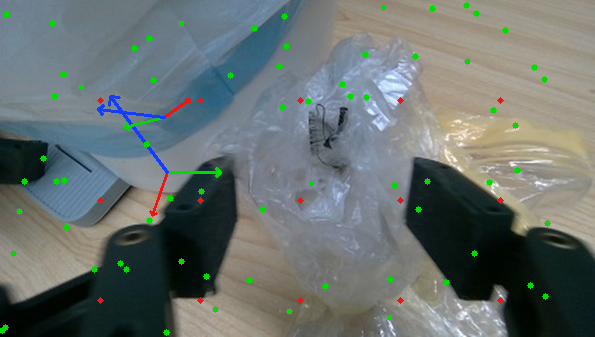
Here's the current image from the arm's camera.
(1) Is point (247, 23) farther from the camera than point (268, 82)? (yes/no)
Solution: No.
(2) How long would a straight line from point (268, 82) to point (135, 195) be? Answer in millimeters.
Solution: In the real scene, point (268, 82) and point (135, 195) are separated by 102 mm, point to point.
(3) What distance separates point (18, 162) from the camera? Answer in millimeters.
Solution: Along the camera's viewing axis, point (18, 162) is 148 mm out.
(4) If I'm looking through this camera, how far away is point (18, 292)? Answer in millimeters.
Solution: The distance from the camera to point (18, 292) is 144 mm.
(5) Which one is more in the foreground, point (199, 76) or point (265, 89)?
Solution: From the camera's viewpoint, the closer of point (199, 76) and point (265, 89) is point (199, 76).
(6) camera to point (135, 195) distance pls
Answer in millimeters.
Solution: The image puts point (135, 195) at a depth of 169 mm.
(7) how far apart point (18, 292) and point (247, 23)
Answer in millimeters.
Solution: distance from point (18, 292) to point (247, 23) is roughly 164 mm
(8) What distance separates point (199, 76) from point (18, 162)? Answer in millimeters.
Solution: As the crow flies, point (199, 76) to point (18, 162) is 118 mm.
